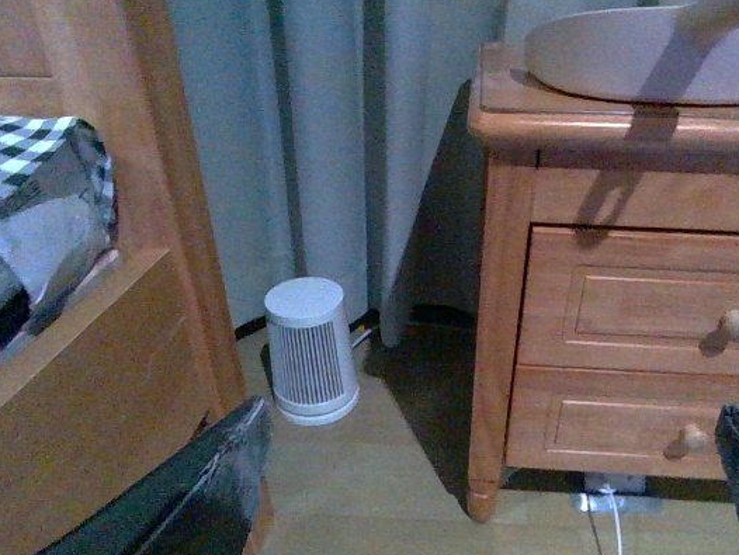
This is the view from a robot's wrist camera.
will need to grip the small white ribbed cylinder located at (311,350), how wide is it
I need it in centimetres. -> Just about 11.9 cm.
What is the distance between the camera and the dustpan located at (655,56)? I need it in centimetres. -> Maybe 38.4 cm.
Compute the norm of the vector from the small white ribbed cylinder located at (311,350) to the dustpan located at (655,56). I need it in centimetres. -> About 56.2 cm.
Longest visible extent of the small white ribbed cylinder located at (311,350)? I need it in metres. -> I'd say 0.220 m.
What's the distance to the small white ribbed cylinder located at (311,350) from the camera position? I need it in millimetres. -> 774 mm, roughly.
